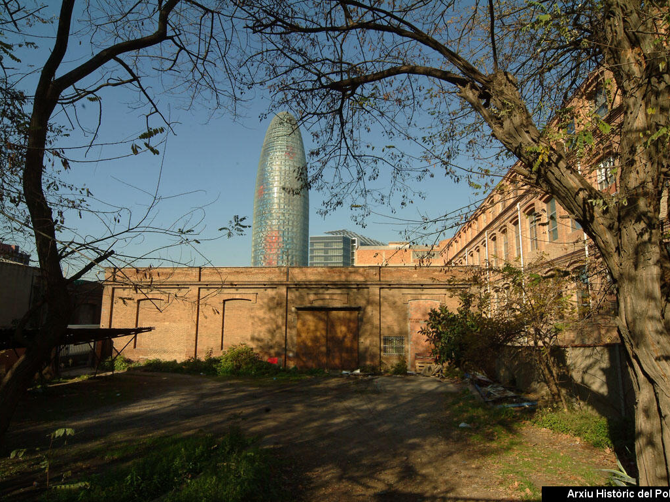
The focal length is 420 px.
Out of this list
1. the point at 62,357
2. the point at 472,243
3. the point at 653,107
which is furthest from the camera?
the point at 472,243

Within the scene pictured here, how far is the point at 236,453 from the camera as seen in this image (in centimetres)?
620

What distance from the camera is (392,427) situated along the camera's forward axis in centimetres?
931

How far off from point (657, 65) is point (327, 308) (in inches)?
712

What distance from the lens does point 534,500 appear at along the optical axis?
5137mm

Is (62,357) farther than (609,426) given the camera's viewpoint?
Yes

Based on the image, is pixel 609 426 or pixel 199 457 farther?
pixel 609 426

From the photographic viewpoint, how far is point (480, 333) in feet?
34.8

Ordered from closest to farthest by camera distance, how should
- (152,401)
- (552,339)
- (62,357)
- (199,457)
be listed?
1. (199,457)
2. (552,339)
3. (152,401)
4. (62,357)

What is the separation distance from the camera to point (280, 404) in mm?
12222

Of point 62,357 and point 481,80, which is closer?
point 481,80

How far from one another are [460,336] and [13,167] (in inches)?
473

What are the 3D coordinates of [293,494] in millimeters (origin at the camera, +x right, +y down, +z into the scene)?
(-536, 3139, 5360)

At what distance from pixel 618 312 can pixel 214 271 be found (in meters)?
20.3

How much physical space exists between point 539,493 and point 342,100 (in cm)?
606

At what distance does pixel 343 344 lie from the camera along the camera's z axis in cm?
2077

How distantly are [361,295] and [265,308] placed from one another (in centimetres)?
494

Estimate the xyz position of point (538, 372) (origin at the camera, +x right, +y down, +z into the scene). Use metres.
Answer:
(5.68, 3.41, 11.73)

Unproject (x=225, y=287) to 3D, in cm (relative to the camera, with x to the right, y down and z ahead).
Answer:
(-571, 193, 2165)

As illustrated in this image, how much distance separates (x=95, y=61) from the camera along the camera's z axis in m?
4.74

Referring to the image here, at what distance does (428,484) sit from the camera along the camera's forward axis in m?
5.80

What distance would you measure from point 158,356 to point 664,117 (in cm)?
2256

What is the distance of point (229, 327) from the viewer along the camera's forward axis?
2139 centimetres
